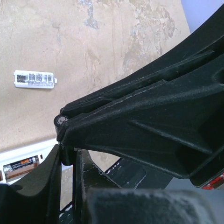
Prompt: What's the minimum gripper opening that fits around the white battery cover seen at [34, 79]?
A: 12 mm
B: 24 mm
Response: B

Prompt: Estimate the physical length of the white battery cover seen at [34, 79] from the picture.
A: 134 mm
B: 89 mm
C: 39 mm
D: 59 mm
Response: D

Prompt: From the camera, how far is the white battery cover seen at [34, 79]?
A: 286 mm
B: 478 mm
Response: A

